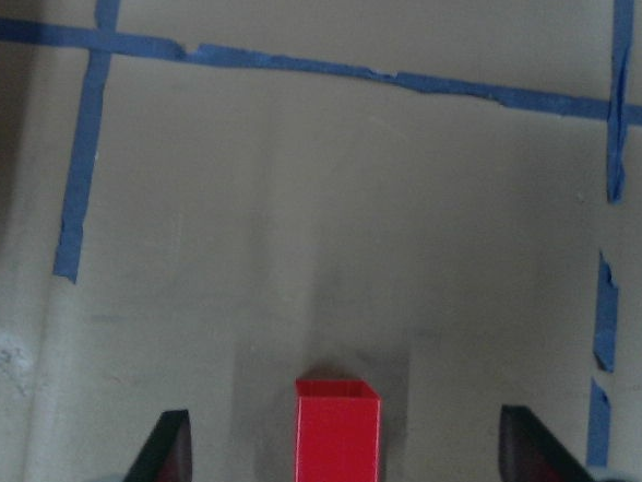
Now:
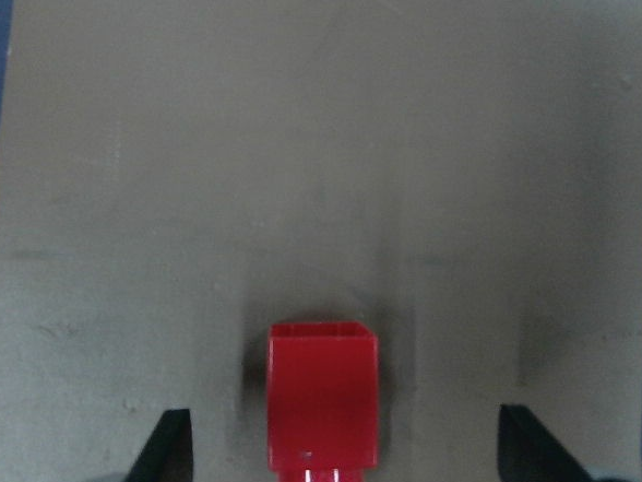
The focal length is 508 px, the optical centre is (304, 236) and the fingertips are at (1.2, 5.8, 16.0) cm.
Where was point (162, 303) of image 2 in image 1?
[208, 360]
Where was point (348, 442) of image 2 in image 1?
[356, 479]
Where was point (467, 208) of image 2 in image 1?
[452, 292]
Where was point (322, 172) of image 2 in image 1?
[339, 259]
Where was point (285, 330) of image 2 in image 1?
[306, 386]
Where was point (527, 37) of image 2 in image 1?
[502, 158]
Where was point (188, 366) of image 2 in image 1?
[227, 411]
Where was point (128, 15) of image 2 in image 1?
[191, 128]
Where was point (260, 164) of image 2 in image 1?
[290, 251]
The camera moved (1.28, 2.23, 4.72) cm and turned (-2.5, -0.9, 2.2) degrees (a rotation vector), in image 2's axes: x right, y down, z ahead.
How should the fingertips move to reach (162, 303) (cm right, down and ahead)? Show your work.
In image 1: (208, 360)
Lens distortion: small
Without the rotation = (208, 360) rotated by (2.5, 0.9, -2.2) degrees = (221, 340)
Parallax in x = 221 - 162 = 59 px
Pixels from centre = 221 - 304 = -83 px
Depth = (focal length × move right - pixels from centre × move ahead) / parallax = (508 × 1.28 - (-83) × 4.72) / 59 = (650.24 - (-391.76)) / 59 = 1042 / 59 = 17.7 cm
Right of the camera = (x - centre x) × depth / focal length = (162 - 304) × 17.7 / 508 = -4.9 cm
Down from the camera = (y - centre y) × depth / focal length = (303 - 236) × 17.7 / 508 = 2.3 cm
From the fingertips = (right, down, depth) - fingertips = (-4.9, 2.3, 17.7) - (1.2, 5.8, 16.0) = (-6.1, -3.5, 1.7) cm
Between the fingers? no
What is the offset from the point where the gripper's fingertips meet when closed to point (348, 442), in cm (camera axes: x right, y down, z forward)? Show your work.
In image 1: (356, 479)
Lens distortion: small
Without the rotation = (356, 479) rotated by (2.5, 0.9, -2.2) degrees = (372, 450)
Parallax in x = 372 - 348 = 24 px
Pixels from centre = 372 - 304 = 68 px
Depth = (focal length × move right - pixels from centre × move ahead) / parallax = (508 × 1.28 - 68 × 4.72) / 24 = (650.24 - 320.96) / 24 = 329.28 / 24 = 13.7 cm
Right of the camera = (x - centre x) × depth / focal length = (348 - 304) × 13.7 / 508 = 1.2 cm
Down from the camera = (y - centre y) × depth / focal length = (442 - 236) × 13.7 / 508 = 5.6 cm
From the fingertips = (right, down, depth) - fingertips = (1.2, 5.6, 13.7) - (1.2, 5.8, 16.0) = (0.0, -0.2, -2.3) cm
Between the fingers? yes
